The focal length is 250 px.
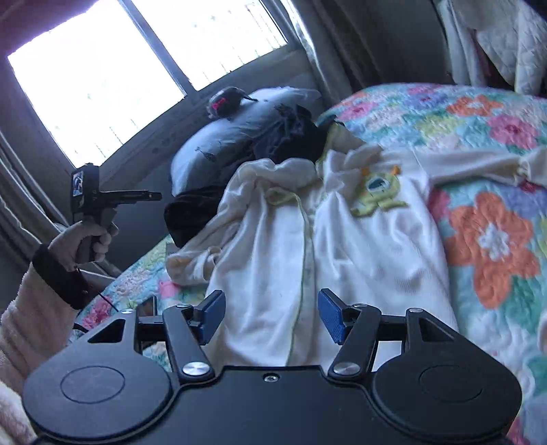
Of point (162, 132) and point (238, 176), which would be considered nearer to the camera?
point (238, 176)

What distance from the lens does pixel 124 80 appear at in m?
0.911

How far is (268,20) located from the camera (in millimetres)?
1083

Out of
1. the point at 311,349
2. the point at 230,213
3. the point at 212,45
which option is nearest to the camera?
the point at 311,349

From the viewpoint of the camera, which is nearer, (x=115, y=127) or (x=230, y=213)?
(x=230, y=213)

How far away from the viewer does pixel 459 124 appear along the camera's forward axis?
457mm

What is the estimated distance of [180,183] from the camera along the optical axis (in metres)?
0.873

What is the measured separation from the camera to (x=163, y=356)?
1.516 ft

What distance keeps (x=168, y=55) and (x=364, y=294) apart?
4.188 feet

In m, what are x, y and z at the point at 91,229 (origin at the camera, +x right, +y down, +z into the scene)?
(-0.320, -0.014, 0.372)

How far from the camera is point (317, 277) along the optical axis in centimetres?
39.0

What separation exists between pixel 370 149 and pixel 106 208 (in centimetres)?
55.4

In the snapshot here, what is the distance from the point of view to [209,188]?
0.687m

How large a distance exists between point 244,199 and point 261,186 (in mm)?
52

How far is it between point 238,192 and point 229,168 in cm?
13.6

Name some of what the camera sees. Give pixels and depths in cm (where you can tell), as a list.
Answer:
- small dark plush toy [223, 101]: 91.0 cm
- flowered quilt [489, 240]
- white baby garment [341, 232]: 42.3 cm
- grey pillow [232, 137]: 88.0 cm

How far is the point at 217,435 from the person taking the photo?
3.6cm

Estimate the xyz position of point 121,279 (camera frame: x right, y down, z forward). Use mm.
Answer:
(-523, 147, 769)
